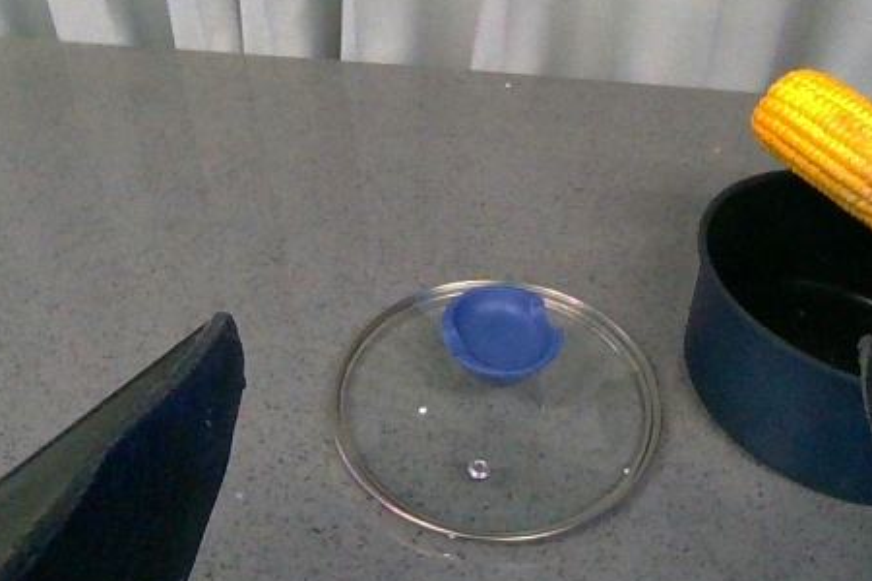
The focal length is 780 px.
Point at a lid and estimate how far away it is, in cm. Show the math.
Pixel: (520, 452)
Endpoints: (337, 396), (659, 427)
Size in the image = √((659 - 337)² + (427 - 396)²) = 323 px
Actual size ≈ 16.6 cm
Distance from the camera = focal length · actual size / size in the image = 780 · 16.6 / 323 = 40.1 cm
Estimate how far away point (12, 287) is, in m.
0.48
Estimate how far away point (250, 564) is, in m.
0.32
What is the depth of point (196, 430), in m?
0.09
